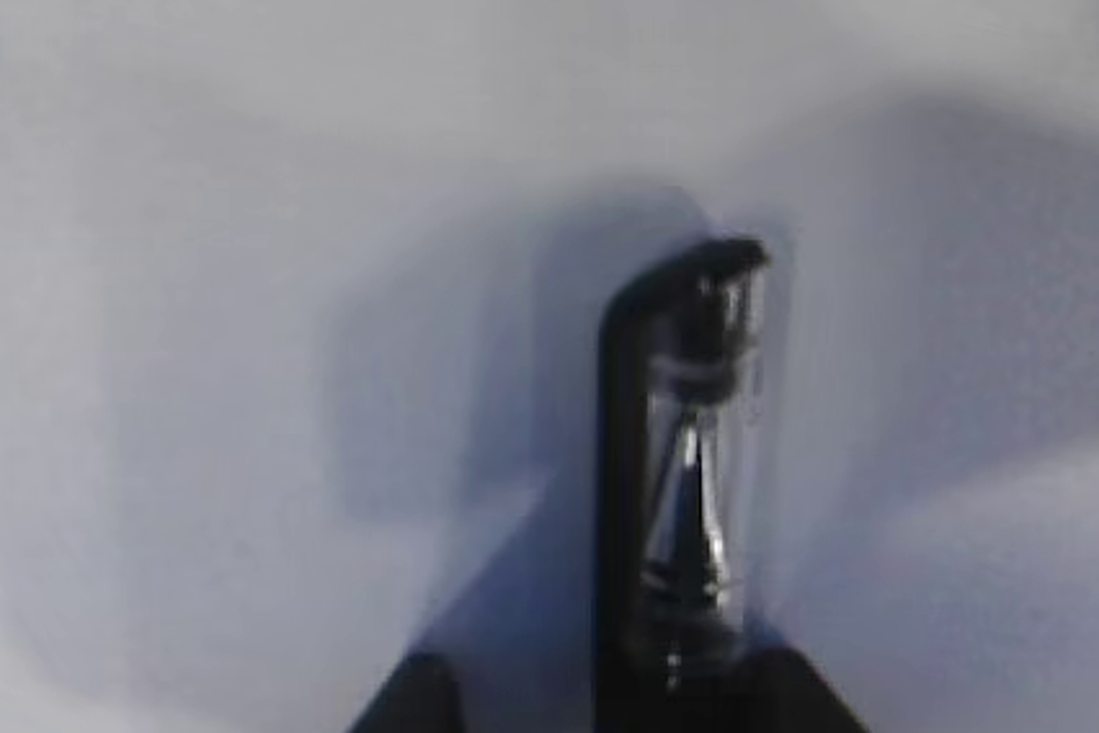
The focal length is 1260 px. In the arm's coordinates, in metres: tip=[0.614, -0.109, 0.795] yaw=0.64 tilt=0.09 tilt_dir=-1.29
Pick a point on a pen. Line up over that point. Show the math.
Pen: at (690, 504)
Where the gripper would land: (591, 691)
Error right in the picture ≈ 0.009 m
Error up in the picture ≈ 0.025 m
Picture right, in the arm's axes = (cos(yaw), sin(yaw)) = (cos(0.64), sin(0.64)) = (0.802, 0.597)
Picture up, in the arm's axes = (-sin(yaw), cos(yaw)) = (-0.597, 0.802)
Move = error right × picture right + error up × picture up = 0.009 × (0.802, 0.597) + 0.025 × (-0.597, 0.802) = (-0.008, 0.025) m
New position = tip + move = (0.614, -0.109) + (-0.008, 0.025) = (0.606, -0.084) m
Length of the move = √((-0.008)² + 0.025²) = 0.026 m
Lined up to begin with (within 0.02 m)? 0.026 ≥ 0.02, so no
